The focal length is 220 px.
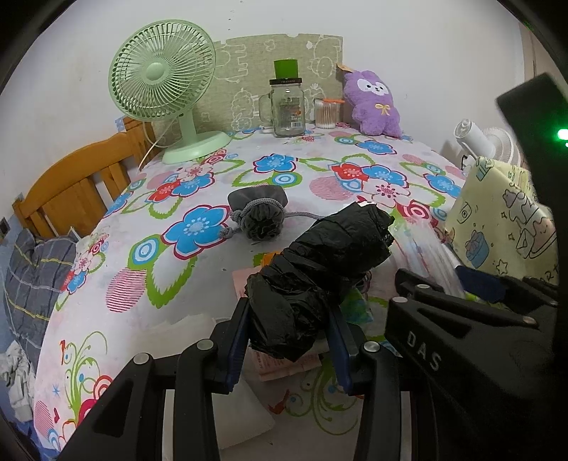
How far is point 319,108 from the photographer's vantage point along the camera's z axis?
1.525 feet

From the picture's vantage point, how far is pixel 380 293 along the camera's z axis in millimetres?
156

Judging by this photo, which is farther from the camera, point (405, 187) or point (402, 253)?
point (405, 187)

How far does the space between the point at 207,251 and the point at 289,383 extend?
0.463ft

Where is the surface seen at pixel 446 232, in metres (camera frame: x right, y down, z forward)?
(0.163, -0.016, 0.179)

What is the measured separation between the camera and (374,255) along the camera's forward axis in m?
0.111

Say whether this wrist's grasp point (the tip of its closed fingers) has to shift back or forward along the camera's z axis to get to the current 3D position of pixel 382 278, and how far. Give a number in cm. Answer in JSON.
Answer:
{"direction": "forward", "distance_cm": 3.6}

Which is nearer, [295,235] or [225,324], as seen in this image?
[225,324]

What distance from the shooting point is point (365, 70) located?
442mm

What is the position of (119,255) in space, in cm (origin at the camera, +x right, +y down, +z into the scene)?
(-20.3, 0.9, 20.8)

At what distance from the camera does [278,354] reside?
0.089m

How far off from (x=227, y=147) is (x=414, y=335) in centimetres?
47.7

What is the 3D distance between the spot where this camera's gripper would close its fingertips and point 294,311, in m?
0.035

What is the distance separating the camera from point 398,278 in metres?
0.138

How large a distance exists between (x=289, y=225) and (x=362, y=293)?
10.2cm

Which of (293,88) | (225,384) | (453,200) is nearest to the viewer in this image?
(225,384)

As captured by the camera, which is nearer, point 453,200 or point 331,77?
point 453,200

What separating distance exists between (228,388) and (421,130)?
2.818 ft

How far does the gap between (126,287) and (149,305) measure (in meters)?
0.046

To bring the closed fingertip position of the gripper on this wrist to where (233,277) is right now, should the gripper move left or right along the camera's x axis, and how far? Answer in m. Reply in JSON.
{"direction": "left", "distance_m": 0.043}

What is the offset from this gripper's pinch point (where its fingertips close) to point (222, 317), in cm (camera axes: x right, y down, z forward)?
(-4.7, 1.7, 2.1)

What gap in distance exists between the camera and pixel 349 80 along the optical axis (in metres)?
0.431

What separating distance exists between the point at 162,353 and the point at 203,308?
5.4 centimetres

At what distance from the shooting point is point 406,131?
586 millimetres

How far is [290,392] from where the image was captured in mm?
111

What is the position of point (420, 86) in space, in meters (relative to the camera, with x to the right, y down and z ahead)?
(0.442, -0.533, 0.468)

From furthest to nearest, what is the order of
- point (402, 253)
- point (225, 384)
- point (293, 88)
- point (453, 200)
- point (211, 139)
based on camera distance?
point (211, 139) > point (293, 88) > point (453, 200) > point (402, 253) > point (225, 384)
